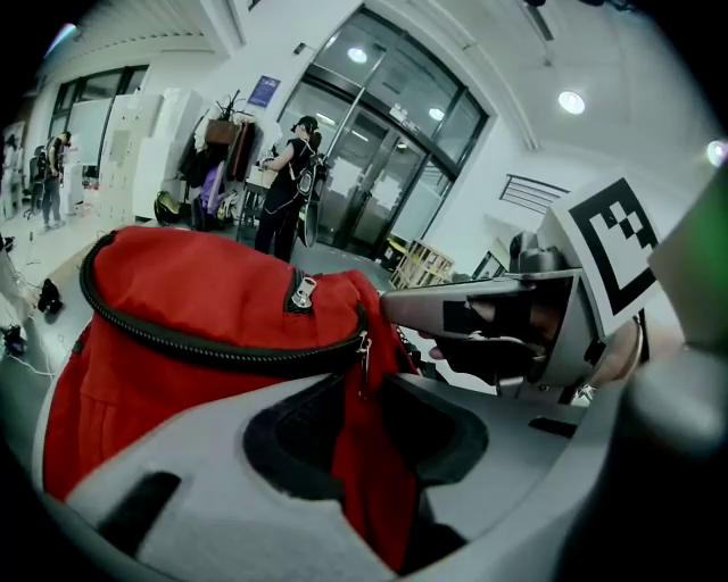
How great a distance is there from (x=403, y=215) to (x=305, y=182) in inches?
98.47

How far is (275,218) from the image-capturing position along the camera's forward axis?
1.365 metres

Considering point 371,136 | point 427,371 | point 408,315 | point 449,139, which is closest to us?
point 408,315

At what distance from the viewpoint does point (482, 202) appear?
10.853ft

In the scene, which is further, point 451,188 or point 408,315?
point 451,188

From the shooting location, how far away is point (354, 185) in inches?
104.46

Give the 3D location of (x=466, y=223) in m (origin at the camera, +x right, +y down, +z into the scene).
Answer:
(2.375, -1.555, 3.494)

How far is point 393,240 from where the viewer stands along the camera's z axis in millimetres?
3525

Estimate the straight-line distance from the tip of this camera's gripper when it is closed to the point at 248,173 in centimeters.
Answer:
259.8

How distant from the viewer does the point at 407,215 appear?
3.327 meters

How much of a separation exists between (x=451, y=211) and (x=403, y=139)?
1712 millimetres

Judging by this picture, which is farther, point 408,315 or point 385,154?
point 385,154

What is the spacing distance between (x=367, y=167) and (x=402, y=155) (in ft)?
2.286

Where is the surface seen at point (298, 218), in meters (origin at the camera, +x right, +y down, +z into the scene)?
(-0.593, -0.651, 1.440)

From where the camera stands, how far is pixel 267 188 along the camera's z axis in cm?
141.4

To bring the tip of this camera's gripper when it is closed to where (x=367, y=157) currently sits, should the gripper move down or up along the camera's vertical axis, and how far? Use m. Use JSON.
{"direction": "up", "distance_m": 2.269}

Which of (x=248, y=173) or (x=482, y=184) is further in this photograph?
(x=482, y=184)

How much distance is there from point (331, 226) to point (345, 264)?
80.2 centimetres

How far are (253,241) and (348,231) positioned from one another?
1736 millimetres

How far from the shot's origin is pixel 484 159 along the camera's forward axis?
268.2 centimetres

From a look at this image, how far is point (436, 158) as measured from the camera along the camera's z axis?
2749 mm

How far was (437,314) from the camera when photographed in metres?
0.115

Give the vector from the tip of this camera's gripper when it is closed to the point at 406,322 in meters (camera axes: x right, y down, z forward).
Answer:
(0.025, -0.029, 0.020)

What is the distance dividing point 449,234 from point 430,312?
4.076 metres

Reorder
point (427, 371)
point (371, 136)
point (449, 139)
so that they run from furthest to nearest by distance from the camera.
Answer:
point (449, 139) > point (371, 136) > point (427, 371)

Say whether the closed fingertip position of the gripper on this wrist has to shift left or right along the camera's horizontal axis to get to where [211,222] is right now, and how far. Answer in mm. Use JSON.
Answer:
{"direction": "left", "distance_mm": 1854}

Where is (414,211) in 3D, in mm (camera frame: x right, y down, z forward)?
(1052, -1640, 3335)
